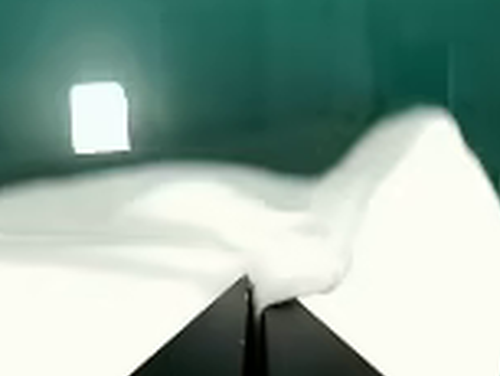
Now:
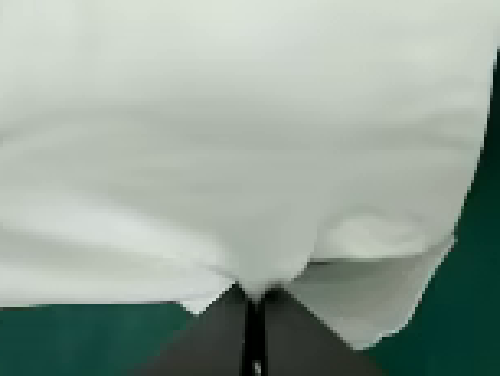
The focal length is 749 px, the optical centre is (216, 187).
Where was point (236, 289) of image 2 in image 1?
on the gripper
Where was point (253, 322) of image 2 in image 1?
on the gripper
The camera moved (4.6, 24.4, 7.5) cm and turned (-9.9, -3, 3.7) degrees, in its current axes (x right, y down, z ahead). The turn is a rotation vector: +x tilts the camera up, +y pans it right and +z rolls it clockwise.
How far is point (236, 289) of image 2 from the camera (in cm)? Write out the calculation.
Same point in image 1: it moves with the camera, so can't triangulate
Depth: about 15.8 cm
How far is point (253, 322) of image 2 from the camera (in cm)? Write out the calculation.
Same point in image 1: it moves with the camera, so can't triangulate
Depth: about 14.6 cm
